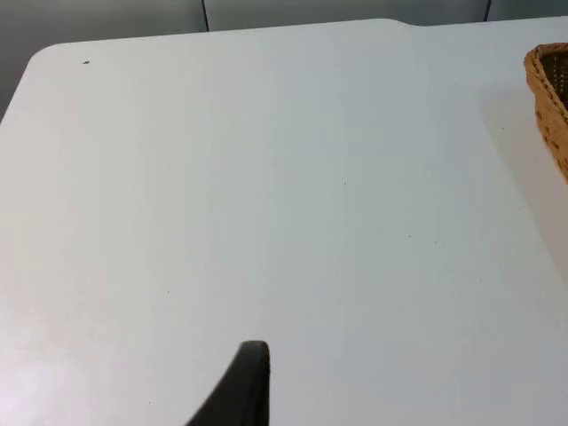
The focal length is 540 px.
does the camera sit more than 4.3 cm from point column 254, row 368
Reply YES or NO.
YES
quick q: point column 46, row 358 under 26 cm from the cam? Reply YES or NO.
NO
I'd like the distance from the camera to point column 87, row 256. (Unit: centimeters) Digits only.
48.8
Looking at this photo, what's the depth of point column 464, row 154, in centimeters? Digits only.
55.4
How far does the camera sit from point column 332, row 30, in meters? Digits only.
0.724
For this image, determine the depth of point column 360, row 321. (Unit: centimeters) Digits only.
43.3
